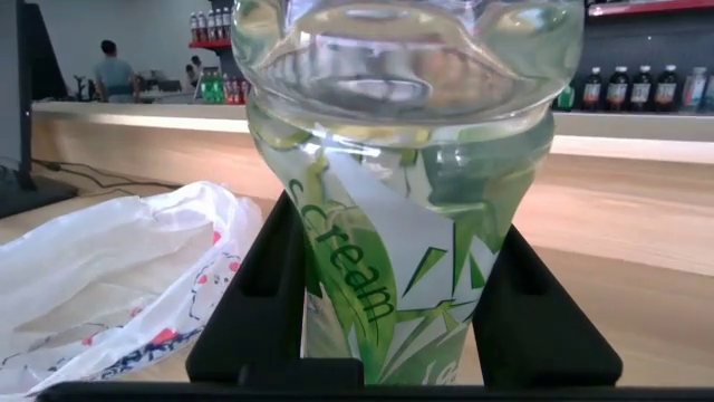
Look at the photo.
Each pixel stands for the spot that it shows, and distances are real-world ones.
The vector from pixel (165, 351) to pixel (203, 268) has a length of 8cm.
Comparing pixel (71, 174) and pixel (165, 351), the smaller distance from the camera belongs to pixel (165, 351).
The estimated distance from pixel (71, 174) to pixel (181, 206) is 65cm.
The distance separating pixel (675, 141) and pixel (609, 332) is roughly 19cm.
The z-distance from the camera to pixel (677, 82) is 139cm.
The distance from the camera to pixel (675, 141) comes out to 32cm.
